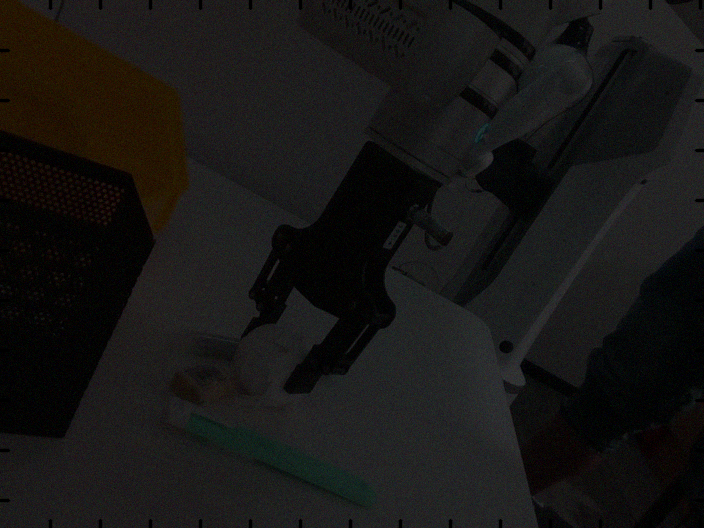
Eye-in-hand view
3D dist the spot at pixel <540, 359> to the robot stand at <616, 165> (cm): 125.8
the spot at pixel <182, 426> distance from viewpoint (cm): 34.9
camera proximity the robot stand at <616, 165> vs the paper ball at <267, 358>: paper ball
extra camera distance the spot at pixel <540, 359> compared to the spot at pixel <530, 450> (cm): 136.0
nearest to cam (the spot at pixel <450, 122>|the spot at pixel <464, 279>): spot at pixel <450, 122>
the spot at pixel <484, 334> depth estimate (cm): 73.8
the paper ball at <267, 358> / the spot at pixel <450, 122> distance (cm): 17.0
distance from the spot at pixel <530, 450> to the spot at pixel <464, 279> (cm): 69.8
